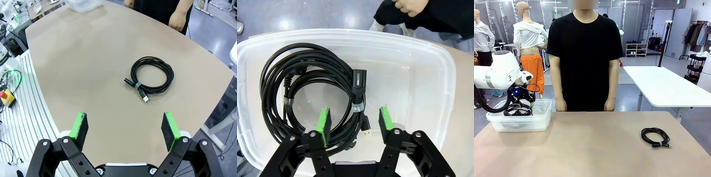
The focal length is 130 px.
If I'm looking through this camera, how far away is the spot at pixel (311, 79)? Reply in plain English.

Along the camera's viewing axis, the spot at pixel (311, 79) is 23.1 centimeters out.

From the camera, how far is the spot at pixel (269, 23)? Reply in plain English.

From the lens, the spot at pixel (269, 23) is about 101.2 centimeters away.

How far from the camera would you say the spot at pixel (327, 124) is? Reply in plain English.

In camera coordinates, the spot at pixel (327, 124) has a depth of 13.4 centimeters.

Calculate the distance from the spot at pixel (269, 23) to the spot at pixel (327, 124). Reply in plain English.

The spot at pixel (269, 23) and the spot at pixel (327, 124) are 138.9 centimeters apart.

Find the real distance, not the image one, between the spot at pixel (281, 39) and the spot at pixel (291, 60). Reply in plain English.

The 3D distance between the spot at pixel (281, 39) and the spot at pixel (291, 60) comes to 3.3 centimeters.

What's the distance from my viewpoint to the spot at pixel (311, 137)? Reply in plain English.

Relative to the camera, the spot at pixel (311, 137) sits at a depth of 10.5 centimeters.

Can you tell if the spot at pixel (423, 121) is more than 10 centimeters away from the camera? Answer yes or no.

yes

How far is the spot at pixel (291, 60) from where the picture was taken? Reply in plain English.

Along the camera's viewing axis, the spot at pixel (291, 60) is 16.0 centimeters out.

